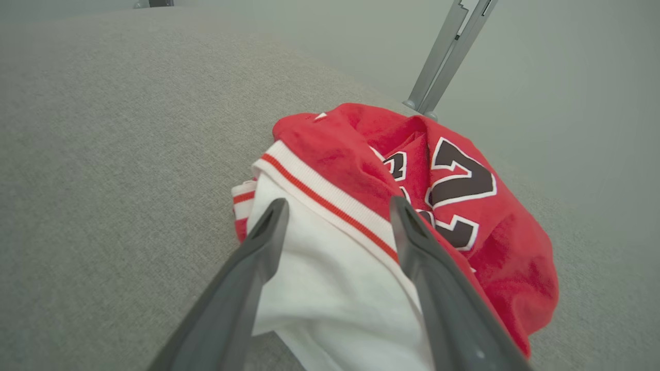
Find the distance between the surface at 490,118 and the camera. Report lengths in inches.
=> 23.4 in
From this vantage point, how far off is the surface at 388,32? Report lengths in inches.
=> 24.1 in
Distance of the surface at 548,282 from the lens? Report lengths in inches.
=> 6.0 in
So how far away from us is the surface at 168,18 in this picture? Report lengths in inches.
=> 15.2 in
Along the viewing direction, how far away is the surface at 150,353? Report lengths in inches.
=> 5.0 in
So how far is the surface at 133,121 from the surface at 548,282? Report lengths in inches.
=> 13.3 in
